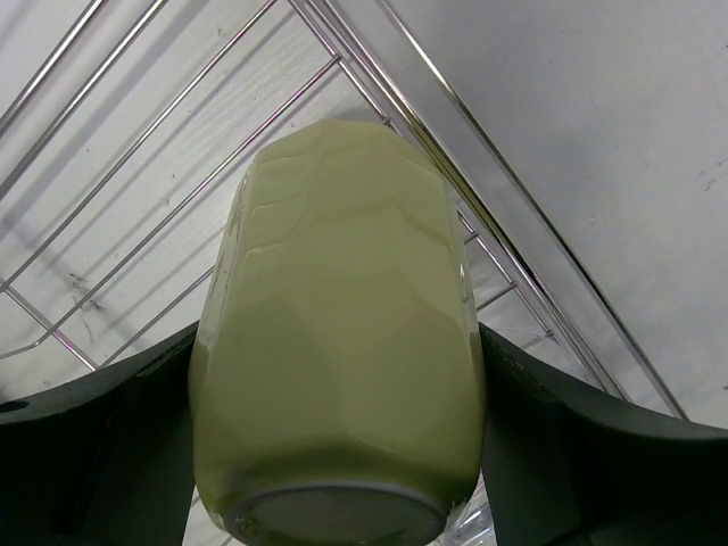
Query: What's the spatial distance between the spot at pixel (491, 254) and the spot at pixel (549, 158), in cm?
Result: They're about 5.0 cm apart.
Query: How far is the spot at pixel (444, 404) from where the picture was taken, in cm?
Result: About 9.2 cm.
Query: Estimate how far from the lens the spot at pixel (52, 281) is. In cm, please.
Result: It's 24.5 cm away.
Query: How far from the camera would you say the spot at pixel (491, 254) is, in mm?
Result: 216 mm, roughly.
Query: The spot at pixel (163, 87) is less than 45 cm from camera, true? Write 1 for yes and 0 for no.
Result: 1
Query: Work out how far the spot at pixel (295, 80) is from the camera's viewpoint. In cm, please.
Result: Estimated at 19.6 cm.
